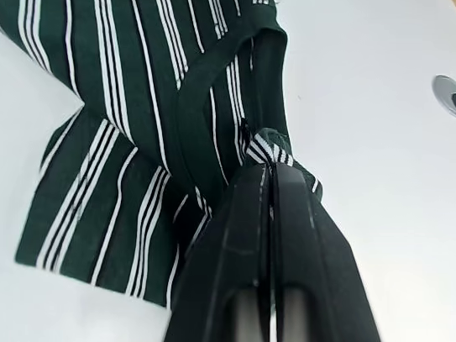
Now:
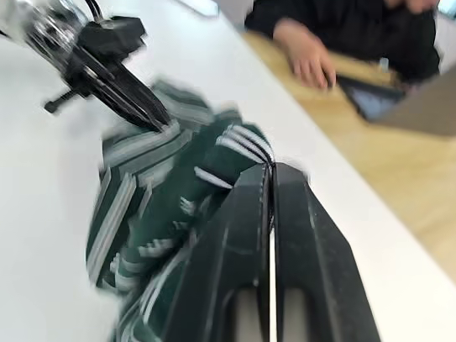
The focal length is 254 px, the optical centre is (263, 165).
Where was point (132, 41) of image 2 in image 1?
out of view
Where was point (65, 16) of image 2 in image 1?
out of view
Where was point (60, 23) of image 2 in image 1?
out of view
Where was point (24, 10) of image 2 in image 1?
out of view
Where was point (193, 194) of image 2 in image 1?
moved
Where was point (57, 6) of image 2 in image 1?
out of view
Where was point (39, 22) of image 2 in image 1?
out of view
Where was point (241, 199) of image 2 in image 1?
on the gripper
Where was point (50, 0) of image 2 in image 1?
out of view
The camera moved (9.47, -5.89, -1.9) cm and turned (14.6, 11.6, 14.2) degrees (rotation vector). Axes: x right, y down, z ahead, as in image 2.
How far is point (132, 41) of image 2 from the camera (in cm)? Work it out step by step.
Match in image 1: out of view, so can't triangulate
Depth by eye ≈ 25.1 cm
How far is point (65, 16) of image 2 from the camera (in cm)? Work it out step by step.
Match in image 1: out of view, so can't triangulate
Depth by eye ≈ 23.5 cm
